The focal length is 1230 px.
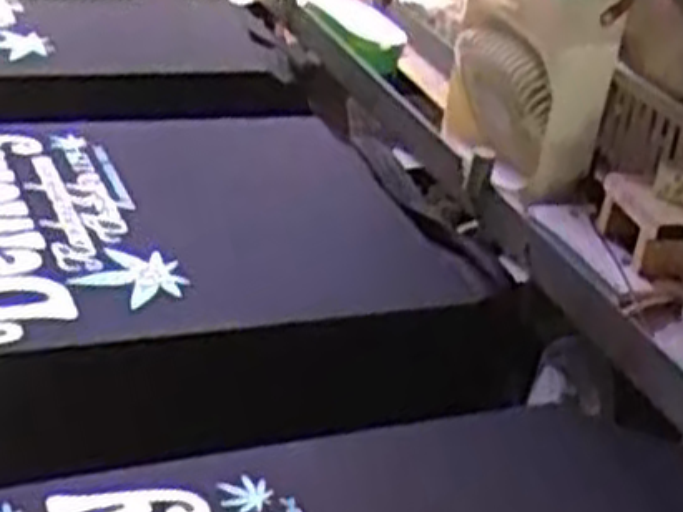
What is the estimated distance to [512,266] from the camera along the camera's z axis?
1314 mm

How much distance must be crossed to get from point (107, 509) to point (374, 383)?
1.500 feet

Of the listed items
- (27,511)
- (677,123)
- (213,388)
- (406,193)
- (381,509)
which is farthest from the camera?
(406,193)

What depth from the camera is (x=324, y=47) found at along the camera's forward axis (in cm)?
192.8

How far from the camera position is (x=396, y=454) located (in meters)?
0.978

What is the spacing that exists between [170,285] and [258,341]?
0.316ft

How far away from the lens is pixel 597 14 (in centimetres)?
139.1

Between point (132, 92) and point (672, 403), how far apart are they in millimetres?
939

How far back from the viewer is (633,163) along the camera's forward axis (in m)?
1.455

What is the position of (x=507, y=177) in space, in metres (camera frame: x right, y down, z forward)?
(0.196, -0.093, 1.444)

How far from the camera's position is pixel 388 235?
1438 mm

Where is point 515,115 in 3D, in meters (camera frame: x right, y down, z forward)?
(0.203, -0.163, 1.428)

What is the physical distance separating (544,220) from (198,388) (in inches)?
17.43

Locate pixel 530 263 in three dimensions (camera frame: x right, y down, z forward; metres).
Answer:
(0.202, 0.008, 1.304)

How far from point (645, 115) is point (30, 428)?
2.549 feet

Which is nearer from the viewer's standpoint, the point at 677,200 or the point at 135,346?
the point at 135,346

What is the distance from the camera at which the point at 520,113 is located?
1.420 m

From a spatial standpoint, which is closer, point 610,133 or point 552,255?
point 552,255

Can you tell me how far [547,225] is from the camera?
4.415ft

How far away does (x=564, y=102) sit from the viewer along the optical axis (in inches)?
54.97

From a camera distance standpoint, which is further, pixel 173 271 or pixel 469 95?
pixel 469 95

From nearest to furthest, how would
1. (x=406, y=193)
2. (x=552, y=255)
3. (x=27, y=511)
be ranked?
1. (x=27, y=511)
2. (x=552, y=255)
3. (x=406, y=193)

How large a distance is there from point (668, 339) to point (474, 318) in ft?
0.775
